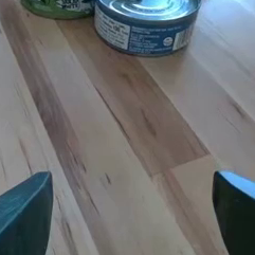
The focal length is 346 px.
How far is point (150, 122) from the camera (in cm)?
22.7
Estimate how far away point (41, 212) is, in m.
0.091
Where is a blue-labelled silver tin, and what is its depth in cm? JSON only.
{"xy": [148, 8], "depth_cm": 26.5}
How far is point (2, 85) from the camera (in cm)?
24.4
